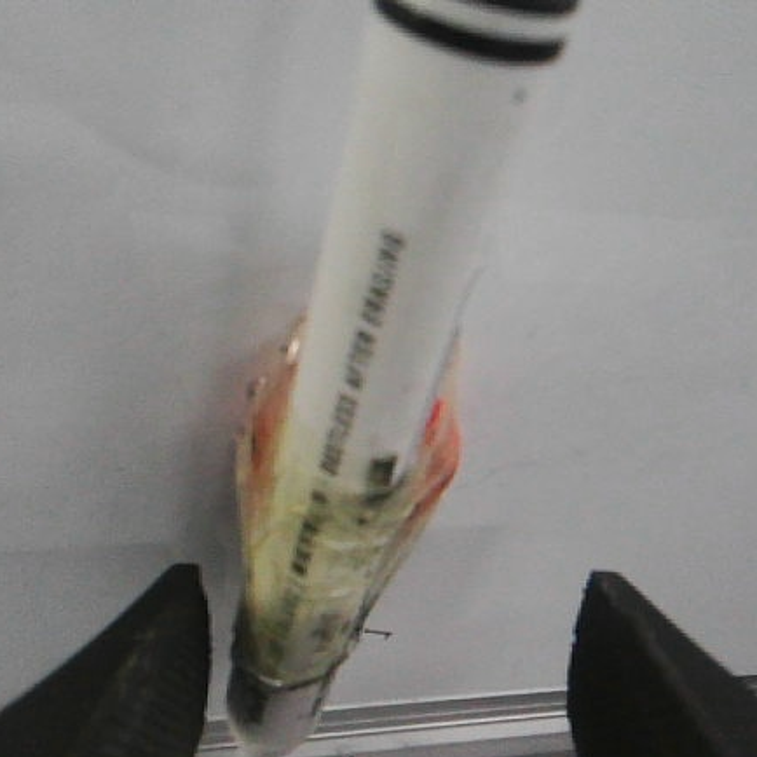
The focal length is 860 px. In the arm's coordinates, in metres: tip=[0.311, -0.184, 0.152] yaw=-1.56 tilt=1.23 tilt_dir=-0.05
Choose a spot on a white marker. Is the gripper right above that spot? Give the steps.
White marker: pixel (450, 74)
Where the gripper would land: (395, 628)
Offset right in the picture ≈ -0.012 m (as if seen from straight overhead; perspective puts the point's pixel right of the landing spot)
Offset up in the picture ≈ 0.004 m
Picture right, in the arm's axes = (cos(yaw), sin(yaw)) = (cos(-1.56), sin(-1.56)) = (0.011, -1.000)
Picture up, in the arm's axes = (-sin(yaw), cos(yaw)) = (1.000, 0.011)
Move = offset right * picture right + offset up * picture up = -0.012 * (0.011, -1.000) + 0.004 * (1.000, 0.011) = (0.004, 0.012) m
Target = tip + move = (0.311, -0.184) + (0.004, 0.012) = (0.315, -0.172) m
Distance to move = sqrt(0.004^2 + 0.012^2) = 0.013 m
Lined up (within 0.02 m)? 0.013 < 0.02, so yes
